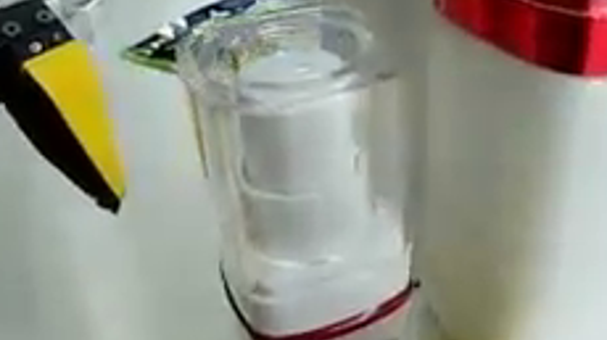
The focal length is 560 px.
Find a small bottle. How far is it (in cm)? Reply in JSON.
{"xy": [291, 85], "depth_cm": 6.4}
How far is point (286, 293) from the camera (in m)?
0.073
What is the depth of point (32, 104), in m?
0.138
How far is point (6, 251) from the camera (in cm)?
21.5
